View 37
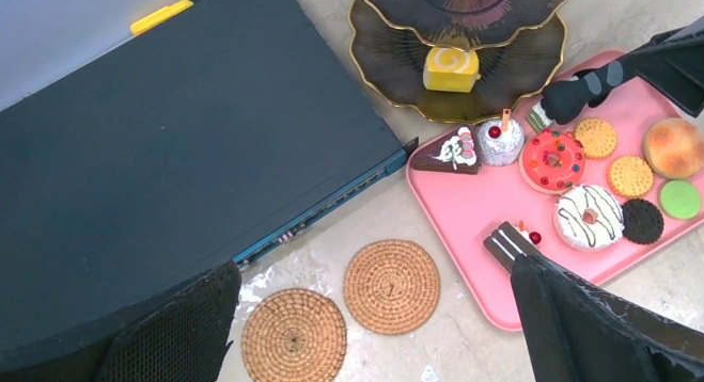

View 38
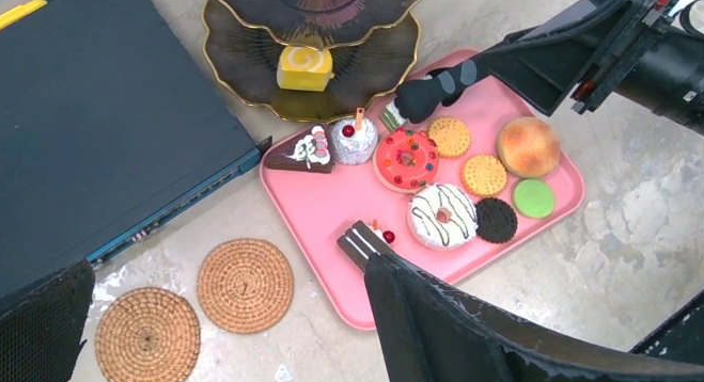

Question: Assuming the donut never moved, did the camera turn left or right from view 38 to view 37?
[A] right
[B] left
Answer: B

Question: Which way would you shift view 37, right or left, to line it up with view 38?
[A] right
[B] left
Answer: B

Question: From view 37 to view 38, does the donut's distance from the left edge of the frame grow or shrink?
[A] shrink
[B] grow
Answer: A

